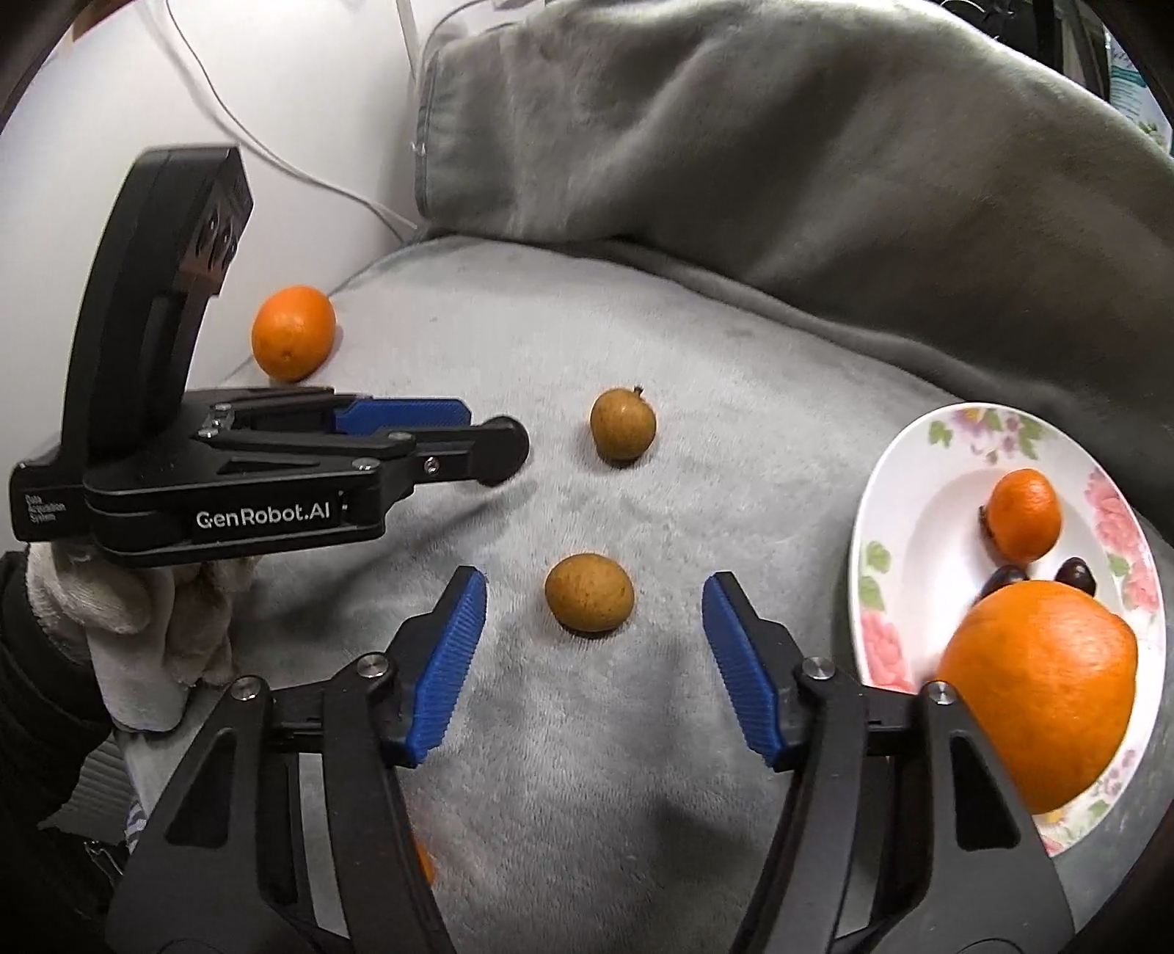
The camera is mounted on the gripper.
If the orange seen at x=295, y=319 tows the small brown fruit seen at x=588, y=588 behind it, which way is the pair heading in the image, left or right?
Left
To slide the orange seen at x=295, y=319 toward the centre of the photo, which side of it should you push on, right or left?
Left
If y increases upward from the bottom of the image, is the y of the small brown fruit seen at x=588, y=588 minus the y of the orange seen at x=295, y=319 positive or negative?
Negative
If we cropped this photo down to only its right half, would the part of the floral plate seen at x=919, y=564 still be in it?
Yes
